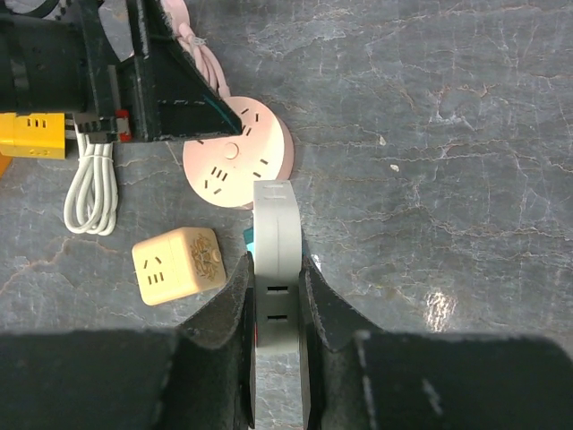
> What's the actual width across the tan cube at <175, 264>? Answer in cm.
7.5 centimetres
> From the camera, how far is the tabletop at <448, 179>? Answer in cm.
28.4 centimetres
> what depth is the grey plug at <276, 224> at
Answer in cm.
12.1 centimetres
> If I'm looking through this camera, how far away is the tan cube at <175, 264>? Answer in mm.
292 millimetres
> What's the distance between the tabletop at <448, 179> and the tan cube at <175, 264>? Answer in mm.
235 millimetres
